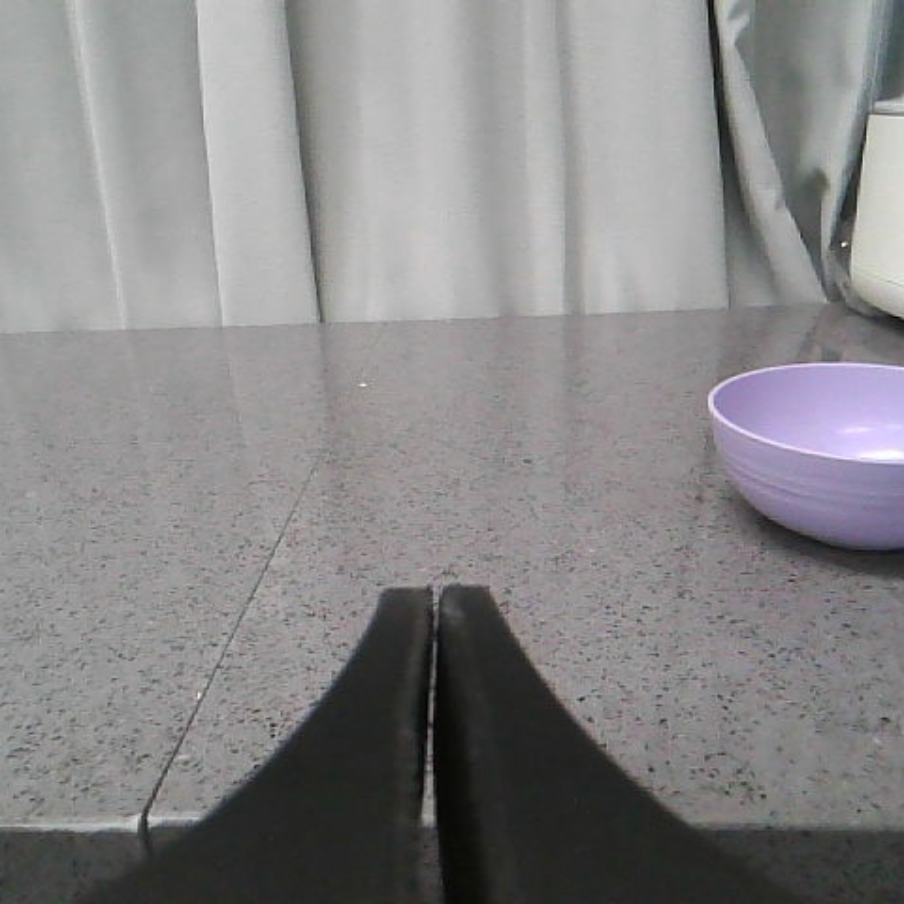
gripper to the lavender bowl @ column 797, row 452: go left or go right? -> right
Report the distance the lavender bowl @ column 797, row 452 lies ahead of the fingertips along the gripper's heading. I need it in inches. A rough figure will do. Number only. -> 10
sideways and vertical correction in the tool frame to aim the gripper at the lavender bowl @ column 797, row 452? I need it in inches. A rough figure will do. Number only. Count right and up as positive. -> (6, -3)
